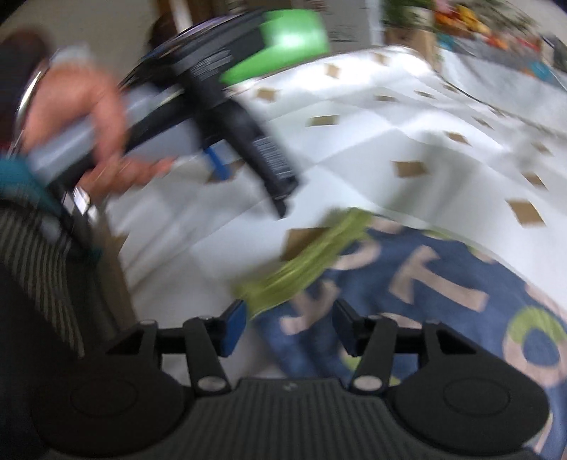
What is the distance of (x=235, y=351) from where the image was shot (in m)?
0.176

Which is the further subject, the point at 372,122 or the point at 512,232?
the point at 372,122

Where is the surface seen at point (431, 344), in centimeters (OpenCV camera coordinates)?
(4.5, 3.2, 7.1)

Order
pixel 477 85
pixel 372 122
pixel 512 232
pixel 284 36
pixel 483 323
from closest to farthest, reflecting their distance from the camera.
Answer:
pixel 483 323, pixel 512 232, pixel 372 122, pixel 284 36, pixel 477 85

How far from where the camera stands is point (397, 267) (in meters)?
0.188

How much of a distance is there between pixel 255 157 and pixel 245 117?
2.9 centimetres

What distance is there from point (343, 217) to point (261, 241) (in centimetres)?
8.4

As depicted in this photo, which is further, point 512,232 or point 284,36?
point 284,36

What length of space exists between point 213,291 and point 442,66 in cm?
163.7

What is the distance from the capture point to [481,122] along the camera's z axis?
1.462 feet

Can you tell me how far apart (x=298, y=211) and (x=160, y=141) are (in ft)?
0.519

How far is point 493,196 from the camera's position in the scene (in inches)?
8.85

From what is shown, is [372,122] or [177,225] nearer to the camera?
[177,225]

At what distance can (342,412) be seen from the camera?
4.6 cm

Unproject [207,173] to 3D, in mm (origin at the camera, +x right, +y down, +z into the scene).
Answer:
(-114, -99, 348)

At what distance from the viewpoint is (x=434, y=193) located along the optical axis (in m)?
0.257

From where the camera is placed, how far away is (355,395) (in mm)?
54

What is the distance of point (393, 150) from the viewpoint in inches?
13.69

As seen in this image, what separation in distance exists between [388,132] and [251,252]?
30.1 centimetres

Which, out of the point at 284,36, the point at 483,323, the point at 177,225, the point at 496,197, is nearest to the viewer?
the point at 483,323

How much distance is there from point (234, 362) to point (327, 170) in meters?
0.245

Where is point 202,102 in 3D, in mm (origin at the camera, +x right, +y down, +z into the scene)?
(-54, -87, 140)

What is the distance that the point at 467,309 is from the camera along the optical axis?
5.75 inches
